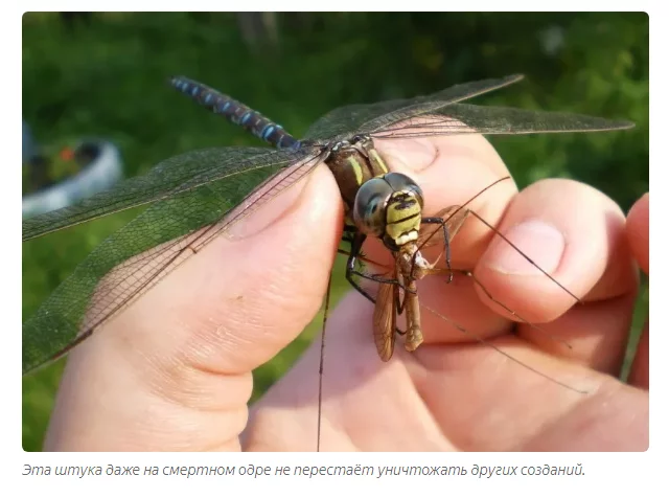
what is distance of the dragonfly at pixel (260, 180) to the camera About 10.7 centimetres.
How long is the dragonfly at pixel (260, 180) in actual size? I'd put the dragonfly at pixel (260, 180) at 7.6 centimetres.
